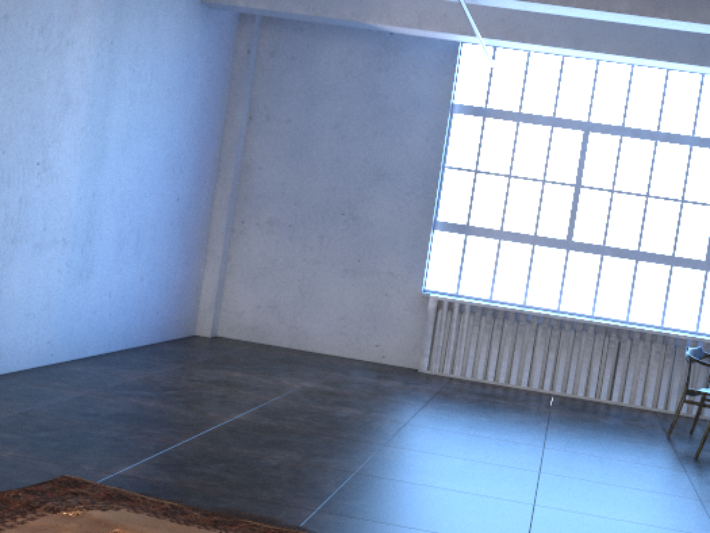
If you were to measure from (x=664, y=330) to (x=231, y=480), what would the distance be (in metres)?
7.44

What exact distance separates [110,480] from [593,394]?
7610 millimetres

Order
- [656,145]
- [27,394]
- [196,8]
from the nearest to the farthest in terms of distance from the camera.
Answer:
1. [27,394]
2. [196,8]
3. [656,145]

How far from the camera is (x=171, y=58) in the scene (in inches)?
455

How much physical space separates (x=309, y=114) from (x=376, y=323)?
2.48 m

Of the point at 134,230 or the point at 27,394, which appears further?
the point at 134,230

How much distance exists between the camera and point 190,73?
1215 centimetres

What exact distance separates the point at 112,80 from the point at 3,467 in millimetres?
4849

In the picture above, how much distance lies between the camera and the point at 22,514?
17.4ft

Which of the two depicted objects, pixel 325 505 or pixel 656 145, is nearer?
pixel 325 505

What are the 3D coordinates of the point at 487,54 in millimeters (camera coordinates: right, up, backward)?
(1293, 2062, -11694)

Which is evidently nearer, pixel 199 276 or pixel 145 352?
pixel 145 352

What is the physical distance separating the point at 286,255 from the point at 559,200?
3132 millimetres

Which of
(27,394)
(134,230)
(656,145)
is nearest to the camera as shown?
(27,394)

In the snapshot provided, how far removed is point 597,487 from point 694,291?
5.57 metres

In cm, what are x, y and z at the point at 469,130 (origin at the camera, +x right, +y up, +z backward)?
(128, 152, -1338)

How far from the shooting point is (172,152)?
39.3 ft

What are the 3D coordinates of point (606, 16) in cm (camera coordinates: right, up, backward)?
(204, 202, -969)

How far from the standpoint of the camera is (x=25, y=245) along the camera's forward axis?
30.0ft

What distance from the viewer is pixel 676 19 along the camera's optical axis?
9.39 meters

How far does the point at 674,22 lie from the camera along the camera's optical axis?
9.47 m

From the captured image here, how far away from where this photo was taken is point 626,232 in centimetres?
1306

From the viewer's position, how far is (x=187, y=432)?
7.84 metres
